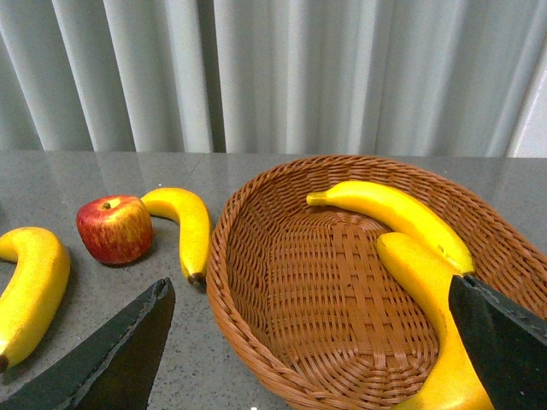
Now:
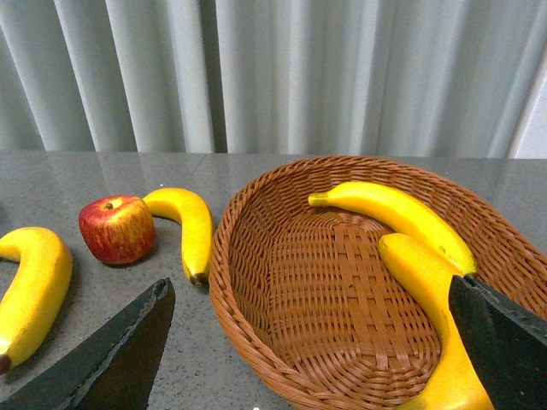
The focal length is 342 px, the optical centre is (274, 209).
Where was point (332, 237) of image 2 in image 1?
[331, 236]
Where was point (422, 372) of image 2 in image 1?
[420, 371]
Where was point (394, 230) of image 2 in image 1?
[392, 229]
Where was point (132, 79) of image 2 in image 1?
[131, 78]
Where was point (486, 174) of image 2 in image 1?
[485, 173]
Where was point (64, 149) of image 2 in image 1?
[62, 149]
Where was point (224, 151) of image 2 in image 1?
[222, 151]
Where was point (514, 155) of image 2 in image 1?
[512, 154]
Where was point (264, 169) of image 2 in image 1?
[262, 168]
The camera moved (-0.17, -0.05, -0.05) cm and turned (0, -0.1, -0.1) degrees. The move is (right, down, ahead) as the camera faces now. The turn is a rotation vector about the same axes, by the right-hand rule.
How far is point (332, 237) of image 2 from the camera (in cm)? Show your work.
Same point in image 1: (331, 236)
Lens distortion: small
With the camera's turn undone = (331, 236) rotated by (0, 0.1, 0.1) degrees = (332, 236)
Parallax in y = 236 − 237 = -1 px, too small to triangulate
Estimated depth ≈ 37.8 cm
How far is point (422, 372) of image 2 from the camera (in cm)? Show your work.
Same point in image 1: (420, 371)
Lens distortion: small
With the camera's turn undone = (420, 371) rotated by (0, 0.1, 0.1) degrees = (420, 371)
Parallax in x = 420 − 422 = -2 px, too small to triangulate
Estimated depth ≈ 23.7 cm
